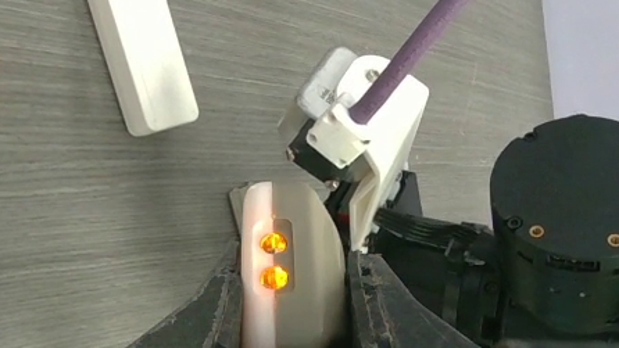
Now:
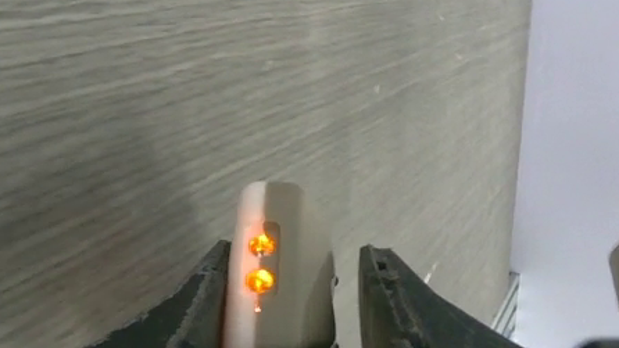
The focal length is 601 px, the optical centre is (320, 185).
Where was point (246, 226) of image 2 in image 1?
moved
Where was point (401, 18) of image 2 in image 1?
[430, 125]
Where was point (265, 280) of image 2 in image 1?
moved
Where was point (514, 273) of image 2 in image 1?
out of view
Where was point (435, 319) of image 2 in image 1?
on the gripper
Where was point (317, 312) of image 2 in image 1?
moved
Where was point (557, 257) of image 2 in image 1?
out of view
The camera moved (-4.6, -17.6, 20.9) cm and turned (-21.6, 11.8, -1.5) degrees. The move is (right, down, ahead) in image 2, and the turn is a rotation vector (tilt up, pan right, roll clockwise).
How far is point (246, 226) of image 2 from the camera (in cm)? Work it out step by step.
In image 1: it moved, so can't triangulate
Depth ≈ 12.8 cm
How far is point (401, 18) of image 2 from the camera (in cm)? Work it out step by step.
In image 1: (430, 125)
Lens distortion: small
Corrected for the turn = (430, 125) rotated by (21.6, -11.8, 1.5) degrees = (314, -121)
Parallax in y = -121 - 18 = -139 px
Pixels from centre = -121 - 185 = -306 px
Depth = (focal length × move down - pixels from centre × move ahead) / parallax = (601 × (-17.6) - (-306) × 20.9) / (-139) = (-10577.6 - (-6395.4)) / (-139) = -4182.2 / (-139) = 30.1 cm
